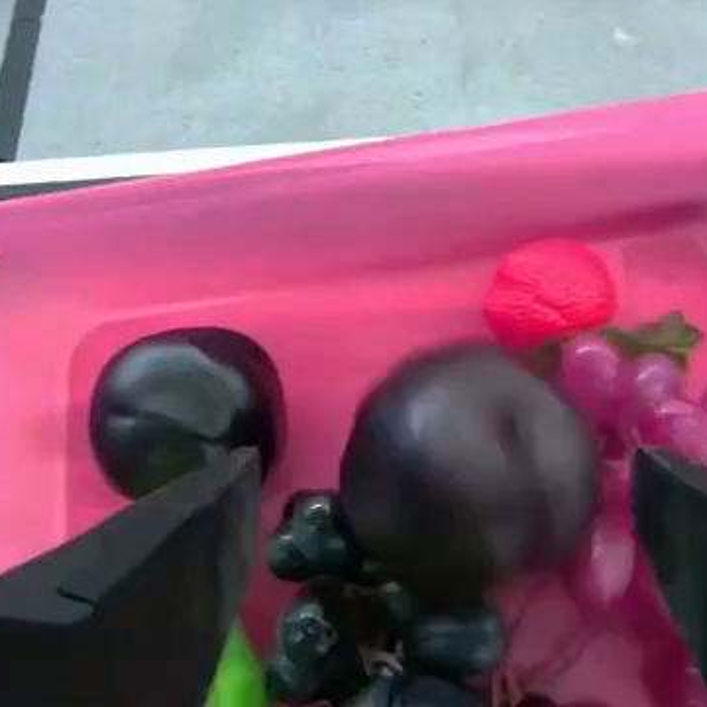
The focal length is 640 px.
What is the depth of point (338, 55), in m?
1.29
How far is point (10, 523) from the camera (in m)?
0.19
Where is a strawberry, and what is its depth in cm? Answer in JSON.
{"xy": [550, 301], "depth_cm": 18.3}
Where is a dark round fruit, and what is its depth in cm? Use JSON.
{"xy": [187, 389], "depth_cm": 16.6}
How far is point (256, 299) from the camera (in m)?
0.23
